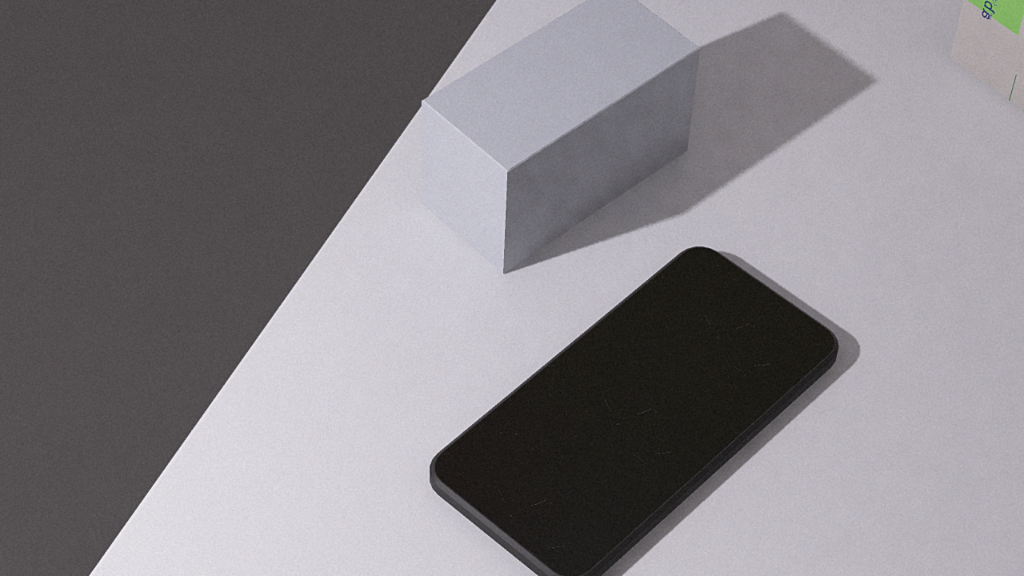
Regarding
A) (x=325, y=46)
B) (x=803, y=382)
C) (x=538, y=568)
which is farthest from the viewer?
(x=325, y=46)

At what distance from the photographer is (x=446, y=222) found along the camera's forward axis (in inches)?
36.02

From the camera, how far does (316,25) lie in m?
2.059

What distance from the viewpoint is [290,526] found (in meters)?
0.823

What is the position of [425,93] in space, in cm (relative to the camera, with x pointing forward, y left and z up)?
(200.8, 7.5, 16.8)

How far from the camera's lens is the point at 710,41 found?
3.241ft

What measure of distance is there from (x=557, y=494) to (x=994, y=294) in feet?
0.657

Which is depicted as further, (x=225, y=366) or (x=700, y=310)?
(x=225, y=366)

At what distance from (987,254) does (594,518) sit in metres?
0.207

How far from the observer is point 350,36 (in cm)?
205.1

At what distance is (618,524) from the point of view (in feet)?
2.682

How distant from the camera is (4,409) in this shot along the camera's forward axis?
1.777 metres

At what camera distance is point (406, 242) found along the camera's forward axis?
91.0cm

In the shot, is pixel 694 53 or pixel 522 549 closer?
pixel 522 549

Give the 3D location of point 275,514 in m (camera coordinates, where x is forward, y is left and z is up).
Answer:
(0.826, 0.084, -0.080)

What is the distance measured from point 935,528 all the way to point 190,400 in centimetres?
103.7

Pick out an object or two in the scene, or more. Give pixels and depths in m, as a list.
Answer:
- block [557,127]: 0.871 m

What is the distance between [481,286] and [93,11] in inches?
48.94
